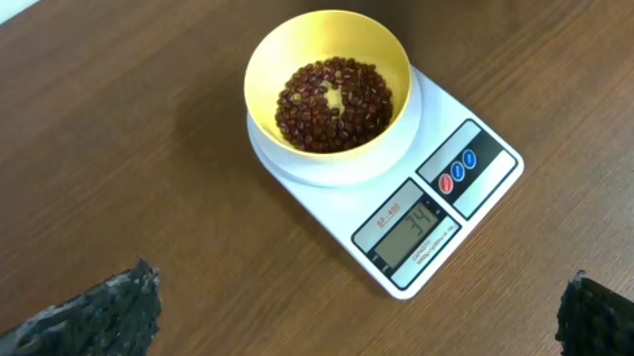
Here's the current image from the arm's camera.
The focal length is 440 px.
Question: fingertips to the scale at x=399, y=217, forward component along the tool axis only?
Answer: Approximately 0.203 metres.

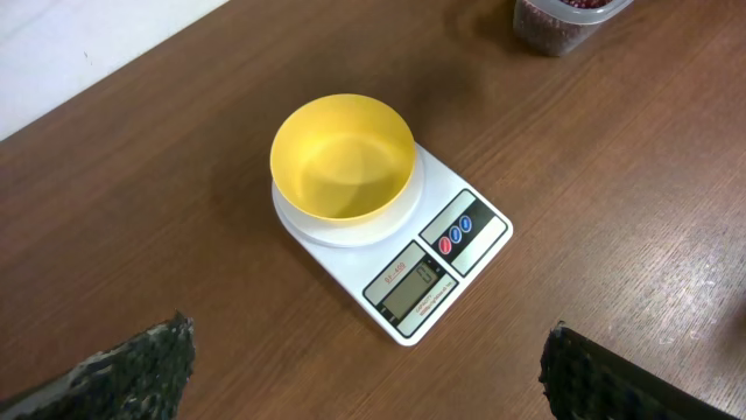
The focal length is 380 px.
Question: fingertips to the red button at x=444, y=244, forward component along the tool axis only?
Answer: Approximately 0.225 metres.

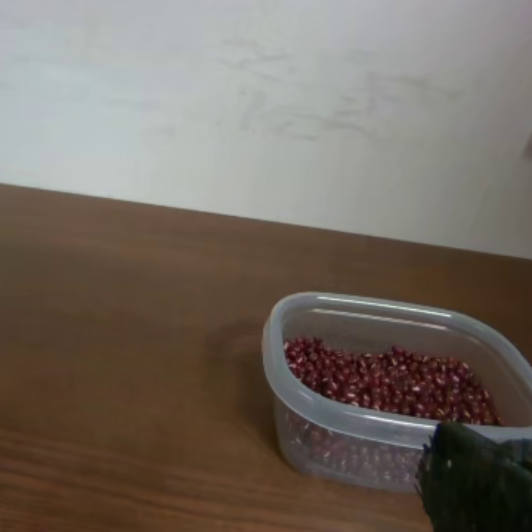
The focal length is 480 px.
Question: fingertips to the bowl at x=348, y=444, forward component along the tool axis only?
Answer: Approximately 0.125 metres.

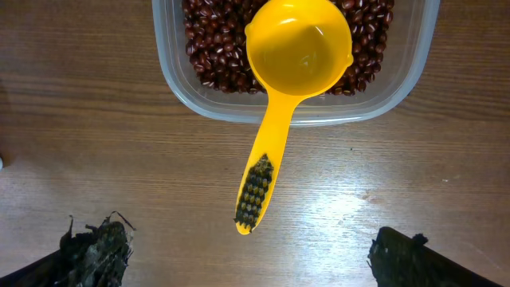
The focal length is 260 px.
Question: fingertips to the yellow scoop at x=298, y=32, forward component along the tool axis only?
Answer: Approximately 0.103 metres.

